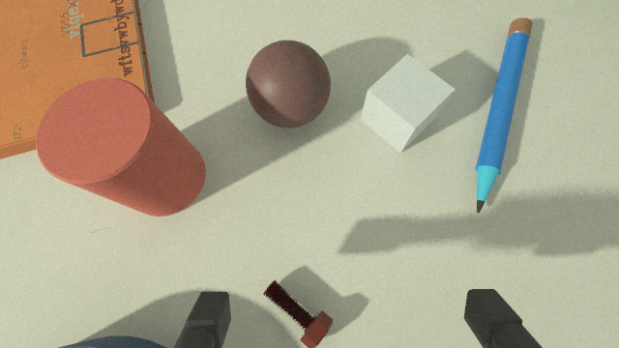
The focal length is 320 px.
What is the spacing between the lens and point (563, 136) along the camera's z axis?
0.161m

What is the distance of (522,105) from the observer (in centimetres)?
16.7

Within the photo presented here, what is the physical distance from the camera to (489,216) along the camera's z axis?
149mm

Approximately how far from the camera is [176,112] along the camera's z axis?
172 millimetres

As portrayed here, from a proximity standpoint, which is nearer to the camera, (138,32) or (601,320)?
(601,320)

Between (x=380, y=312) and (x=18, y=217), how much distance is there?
17.6 cm

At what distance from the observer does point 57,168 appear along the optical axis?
0.104m

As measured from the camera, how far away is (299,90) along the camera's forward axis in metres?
0.134

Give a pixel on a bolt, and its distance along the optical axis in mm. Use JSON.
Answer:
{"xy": [295, 310], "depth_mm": 129}

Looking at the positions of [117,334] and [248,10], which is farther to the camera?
[248,10]

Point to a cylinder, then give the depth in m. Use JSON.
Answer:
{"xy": [120, 148], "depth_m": 0.106}

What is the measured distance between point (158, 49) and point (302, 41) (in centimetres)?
8.3

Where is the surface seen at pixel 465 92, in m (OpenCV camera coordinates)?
(0.083, -0.043, 0.171)

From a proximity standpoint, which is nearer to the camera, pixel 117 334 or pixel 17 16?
pixel 117 334

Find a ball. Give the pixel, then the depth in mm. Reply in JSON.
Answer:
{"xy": [287, 83], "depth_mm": 133}

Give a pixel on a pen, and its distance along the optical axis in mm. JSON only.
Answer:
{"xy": [502, 108], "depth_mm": 155}

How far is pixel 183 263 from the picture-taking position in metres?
0.147

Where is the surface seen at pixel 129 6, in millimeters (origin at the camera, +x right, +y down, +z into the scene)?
(-104, -96, 185)

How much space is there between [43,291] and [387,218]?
15.9 cm

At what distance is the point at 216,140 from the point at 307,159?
0.158ft

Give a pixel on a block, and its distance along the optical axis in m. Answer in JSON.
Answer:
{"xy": [404, 101], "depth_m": 0.139}

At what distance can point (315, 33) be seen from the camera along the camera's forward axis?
186mm
